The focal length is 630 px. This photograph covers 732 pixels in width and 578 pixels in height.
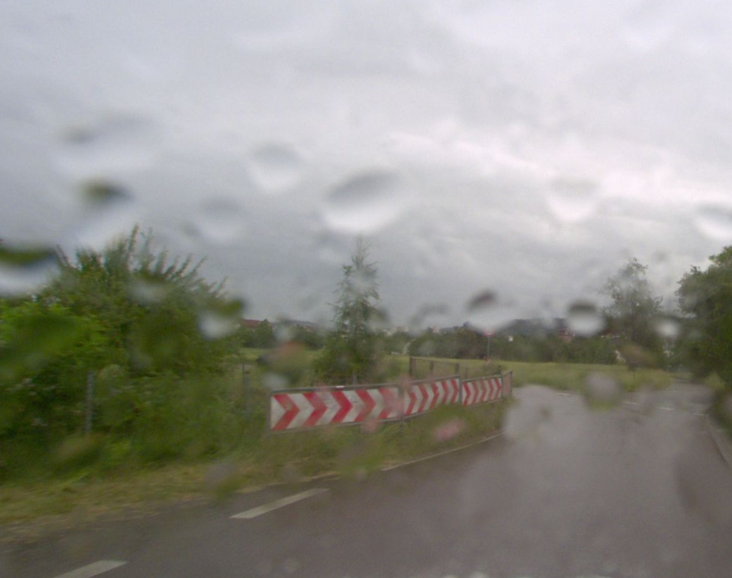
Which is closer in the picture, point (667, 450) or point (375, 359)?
point (667, 450)

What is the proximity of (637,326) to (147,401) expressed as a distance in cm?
4718

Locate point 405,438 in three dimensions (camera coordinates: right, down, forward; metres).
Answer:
(0.76, 2.63, 11.30)

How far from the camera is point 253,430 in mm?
10234

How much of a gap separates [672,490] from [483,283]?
28.2 m

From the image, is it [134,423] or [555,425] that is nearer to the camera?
[134,423]

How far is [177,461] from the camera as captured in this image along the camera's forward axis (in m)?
9.62

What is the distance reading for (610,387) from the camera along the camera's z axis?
3206cm

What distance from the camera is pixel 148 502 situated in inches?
308

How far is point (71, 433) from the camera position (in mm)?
9464

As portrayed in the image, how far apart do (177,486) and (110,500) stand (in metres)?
0.71

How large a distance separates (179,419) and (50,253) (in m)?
21.3

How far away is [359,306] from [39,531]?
17730 mm

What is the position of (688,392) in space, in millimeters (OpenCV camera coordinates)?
(18369, 5671, 32376)

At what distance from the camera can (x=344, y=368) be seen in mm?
23830

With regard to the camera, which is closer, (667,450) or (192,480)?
(192,480)

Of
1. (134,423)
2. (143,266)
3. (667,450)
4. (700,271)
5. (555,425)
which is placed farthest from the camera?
(143,266)

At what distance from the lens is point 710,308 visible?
21873 millimetres

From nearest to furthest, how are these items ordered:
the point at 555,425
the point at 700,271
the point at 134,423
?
the point at 134,423 < the point at 555,425 < the point at 700,271

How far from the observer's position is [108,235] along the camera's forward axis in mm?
28270

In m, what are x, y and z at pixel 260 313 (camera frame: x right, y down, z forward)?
(-1.38, 0.38, 10.04)

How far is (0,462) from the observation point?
8803mm

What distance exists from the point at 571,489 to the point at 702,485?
1.77m
